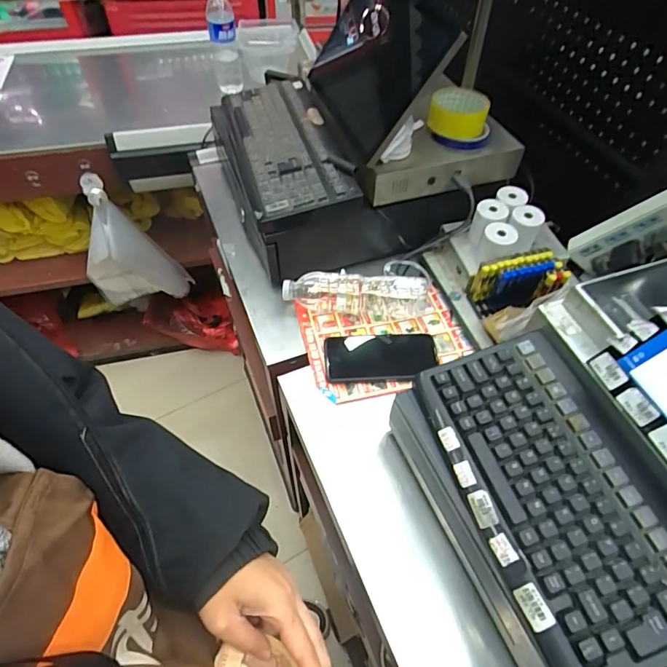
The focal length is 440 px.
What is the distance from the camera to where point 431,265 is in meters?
0.754

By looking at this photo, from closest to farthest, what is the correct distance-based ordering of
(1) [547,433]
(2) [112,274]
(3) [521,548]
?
(3) [521,548] → (1) [547,433] → (2) [112,274]

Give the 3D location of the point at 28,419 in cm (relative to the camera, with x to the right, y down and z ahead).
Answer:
(-15.9, 4.5, 23.0)

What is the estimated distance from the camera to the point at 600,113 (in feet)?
2.319

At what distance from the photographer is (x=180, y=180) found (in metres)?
1.102

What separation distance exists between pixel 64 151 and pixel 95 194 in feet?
0.357

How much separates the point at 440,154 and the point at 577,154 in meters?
0.270

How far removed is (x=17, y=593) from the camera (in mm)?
193

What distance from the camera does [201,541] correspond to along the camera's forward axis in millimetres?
319

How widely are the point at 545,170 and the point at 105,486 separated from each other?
82.8 cm

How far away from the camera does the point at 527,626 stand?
0.375 meters

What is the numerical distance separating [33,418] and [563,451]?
434mm

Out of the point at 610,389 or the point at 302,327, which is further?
the point at 302,327

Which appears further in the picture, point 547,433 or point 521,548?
point 547,433

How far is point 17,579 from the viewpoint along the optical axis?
194 millimetres

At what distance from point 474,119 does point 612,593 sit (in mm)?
604

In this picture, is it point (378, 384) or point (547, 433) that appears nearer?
point (547, 433)

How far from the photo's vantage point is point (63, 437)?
23.9cm

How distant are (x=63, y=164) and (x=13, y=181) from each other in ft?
0.467

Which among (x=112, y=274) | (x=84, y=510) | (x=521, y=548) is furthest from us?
(x=112, y=274)

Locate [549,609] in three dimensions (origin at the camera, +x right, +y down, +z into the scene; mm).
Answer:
(180, 230, 368)

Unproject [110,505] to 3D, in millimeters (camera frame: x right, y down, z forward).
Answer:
(-138, 106, 272)

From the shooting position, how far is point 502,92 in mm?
779
